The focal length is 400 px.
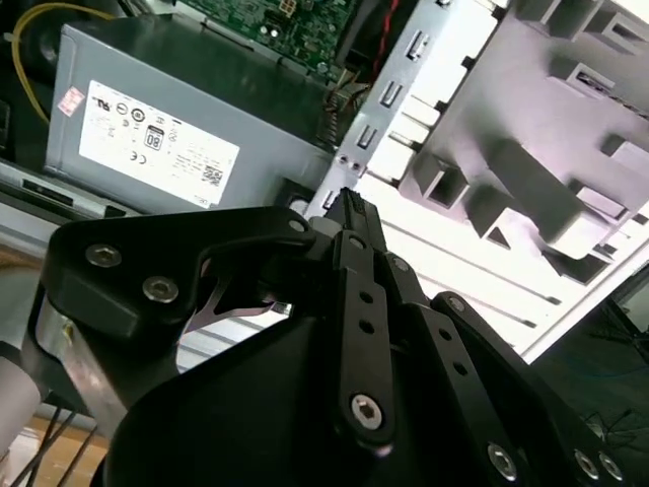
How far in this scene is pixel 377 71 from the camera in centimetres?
18.4

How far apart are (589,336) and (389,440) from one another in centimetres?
183.1

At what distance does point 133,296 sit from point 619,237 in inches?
18.62

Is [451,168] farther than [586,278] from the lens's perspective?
No

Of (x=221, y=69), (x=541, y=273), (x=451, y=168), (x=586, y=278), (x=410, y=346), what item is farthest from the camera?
(x=541, y=273)

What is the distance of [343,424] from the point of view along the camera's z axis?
0.202 ft

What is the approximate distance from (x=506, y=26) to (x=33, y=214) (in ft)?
1.138

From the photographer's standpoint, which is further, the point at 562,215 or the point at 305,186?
the point at 562,215

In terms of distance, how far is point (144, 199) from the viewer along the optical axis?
227 mm

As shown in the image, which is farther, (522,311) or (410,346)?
(522,311)

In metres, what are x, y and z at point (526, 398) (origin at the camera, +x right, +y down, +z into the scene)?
(0.048, 0.037, 0.094)

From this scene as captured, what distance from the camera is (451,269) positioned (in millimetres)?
433

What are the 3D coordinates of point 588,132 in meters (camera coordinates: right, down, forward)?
(0.229, -0.093, 0.344)

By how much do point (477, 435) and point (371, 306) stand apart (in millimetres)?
34

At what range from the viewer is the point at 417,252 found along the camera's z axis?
0.423m

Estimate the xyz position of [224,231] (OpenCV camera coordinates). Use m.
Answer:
(-0.025, -0.002, 0.101)

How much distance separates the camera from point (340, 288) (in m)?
0.095

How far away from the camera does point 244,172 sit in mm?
216

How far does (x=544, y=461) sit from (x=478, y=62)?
1.027 feet

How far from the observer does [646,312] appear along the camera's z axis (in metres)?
1.300

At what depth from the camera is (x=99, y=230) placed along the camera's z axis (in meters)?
0.082

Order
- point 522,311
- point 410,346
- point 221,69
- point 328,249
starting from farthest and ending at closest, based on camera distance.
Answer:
point 522,311, point 221,69, point 328,249, point 410,346

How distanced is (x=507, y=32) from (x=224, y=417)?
348mm
